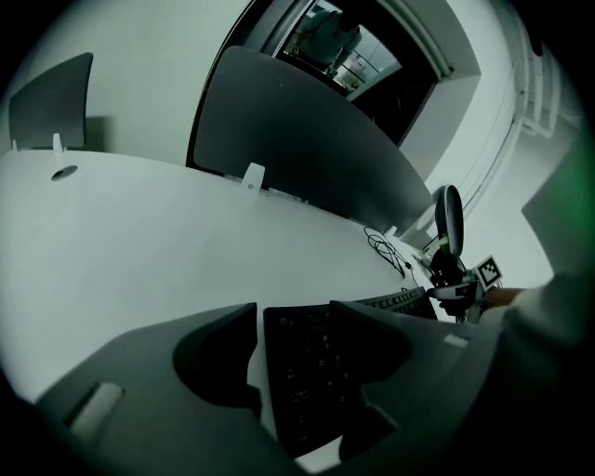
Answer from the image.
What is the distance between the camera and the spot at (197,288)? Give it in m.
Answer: 0.118
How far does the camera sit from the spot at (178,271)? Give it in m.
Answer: 0.119
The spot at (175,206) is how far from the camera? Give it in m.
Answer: 0.171
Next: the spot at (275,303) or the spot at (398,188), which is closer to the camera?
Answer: spot at (275,303)
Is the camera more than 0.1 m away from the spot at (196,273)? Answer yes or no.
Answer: Yes.
